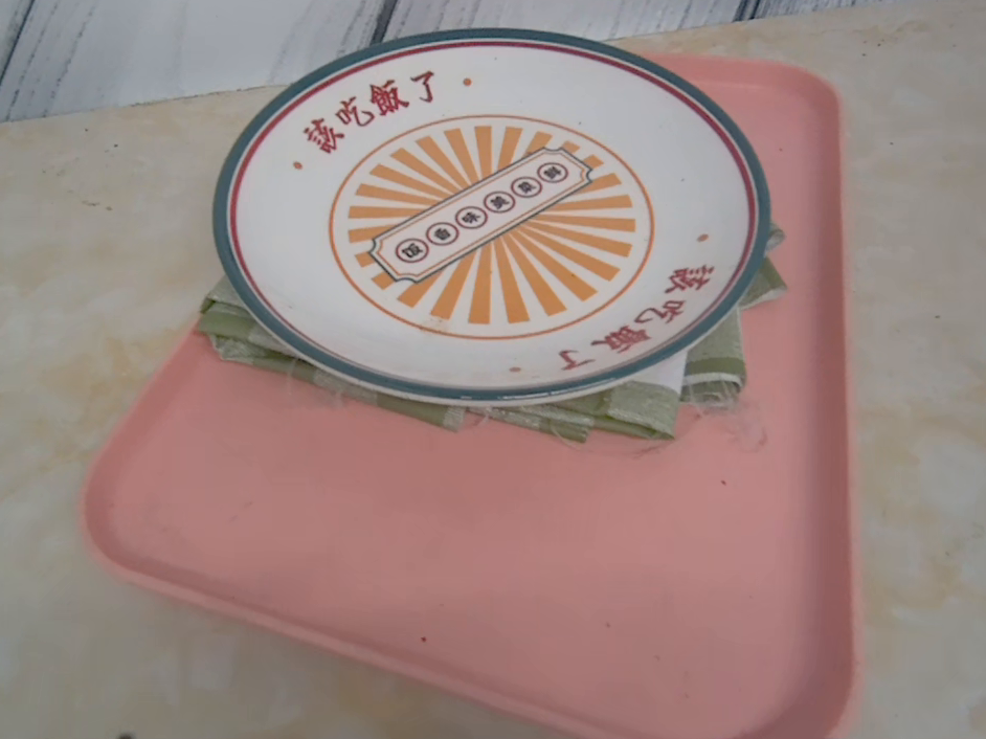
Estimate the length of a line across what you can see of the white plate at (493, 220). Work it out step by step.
True size ≈ 19.1 cm
Edge pixels: (215, 217), (768, 217)
Size in the image = 768 − 215 = 553 px
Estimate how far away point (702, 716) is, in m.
0.170
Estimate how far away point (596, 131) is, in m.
0.292
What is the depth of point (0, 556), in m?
0.217
